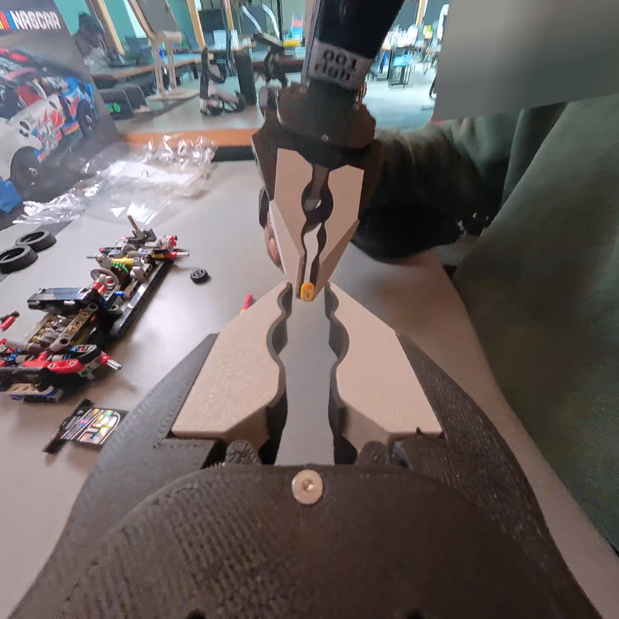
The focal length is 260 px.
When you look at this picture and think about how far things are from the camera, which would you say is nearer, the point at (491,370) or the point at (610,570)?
The point at (610,570)
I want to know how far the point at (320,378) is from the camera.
About 0.225 m
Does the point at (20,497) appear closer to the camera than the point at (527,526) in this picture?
Nope
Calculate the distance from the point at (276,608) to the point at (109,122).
About 0.772 m
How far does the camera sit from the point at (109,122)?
About 0.535 m
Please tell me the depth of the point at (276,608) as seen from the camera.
About 0.037 m
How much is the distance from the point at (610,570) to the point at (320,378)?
About 0.192 m
